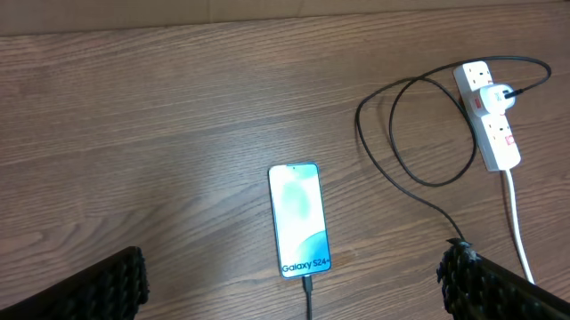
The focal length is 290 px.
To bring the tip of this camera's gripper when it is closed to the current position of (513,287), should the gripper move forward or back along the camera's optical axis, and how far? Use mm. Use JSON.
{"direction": "back", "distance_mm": 26}

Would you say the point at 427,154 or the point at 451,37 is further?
the point at 451,37

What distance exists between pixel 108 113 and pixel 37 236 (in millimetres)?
171

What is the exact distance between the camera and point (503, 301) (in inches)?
2.73

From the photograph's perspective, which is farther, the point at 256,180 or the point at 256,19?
the point at 256,19

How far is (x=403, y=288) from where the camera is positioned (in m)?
0.451

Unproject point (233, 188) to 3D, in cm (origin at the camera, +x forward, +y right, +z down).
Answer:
(41.0, -7.3, 3.9)

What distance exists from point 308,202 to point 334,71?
0.223 metres

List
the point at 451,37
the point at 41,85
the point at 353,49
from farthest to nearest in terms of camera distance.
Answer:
the point at 451,37
the point at 353,49
the point at 41,85

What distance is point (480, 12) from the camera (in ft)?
1.957

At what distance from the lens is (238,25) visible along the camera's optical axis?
453 mm

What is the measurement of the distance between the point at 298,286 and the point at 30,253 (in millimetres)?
334

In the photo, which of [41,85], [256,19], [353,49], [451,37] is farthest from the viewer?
[451,37]

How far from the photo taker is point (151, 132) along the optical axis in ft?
1.294

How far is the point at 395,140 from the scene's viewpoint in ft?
1.613

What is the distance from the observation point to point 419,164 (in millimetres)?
495

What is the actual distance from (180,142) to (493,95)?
1.686 ft

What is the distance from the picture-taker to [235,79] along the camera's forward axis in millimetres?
437

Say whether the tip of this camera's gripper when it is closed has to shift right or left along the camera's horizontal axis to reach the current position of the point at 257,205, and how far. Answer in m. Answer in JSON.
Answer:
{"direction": "left", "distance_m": 0.039}

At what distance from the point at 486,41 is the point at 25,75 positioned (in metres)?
0.788

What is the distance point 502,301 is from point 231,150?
375mm

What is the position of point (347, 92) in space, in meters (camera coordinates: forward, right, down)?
(0.483, 0.103, -0.113)

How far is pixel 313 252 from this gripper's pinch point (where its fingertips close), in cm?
33.7

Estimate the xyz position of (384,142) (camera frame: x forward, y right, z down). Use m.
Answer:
(0.485, 0.165, -0.030)

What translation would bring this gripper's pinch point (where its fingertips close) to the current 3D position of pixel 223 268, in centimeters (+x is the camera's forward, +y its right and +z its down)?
(29.4, -8.2, 11.1)

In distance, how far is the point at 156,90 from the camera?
1.329ft

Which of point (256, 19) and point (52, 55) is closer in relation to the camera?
point (52, 55)
